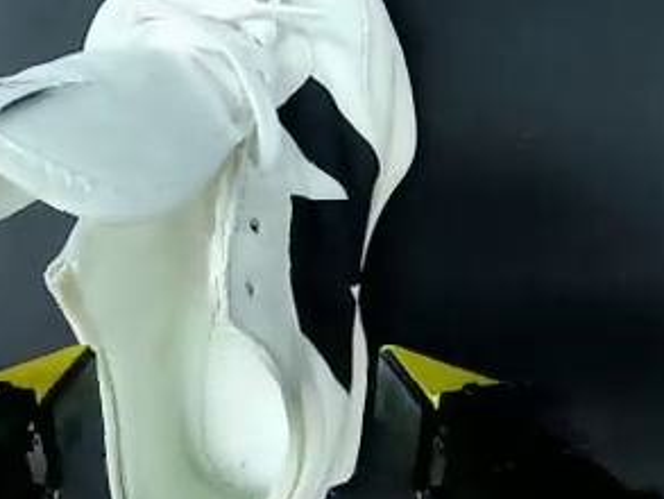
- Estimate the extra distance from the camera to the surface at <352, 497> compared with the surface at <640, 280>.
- 0.035 metres.
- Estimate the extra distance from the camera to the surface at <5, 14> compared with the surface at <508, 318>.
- 0.035 metres.
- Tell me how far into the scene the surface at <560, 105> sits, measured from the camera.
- 0.190 metres.
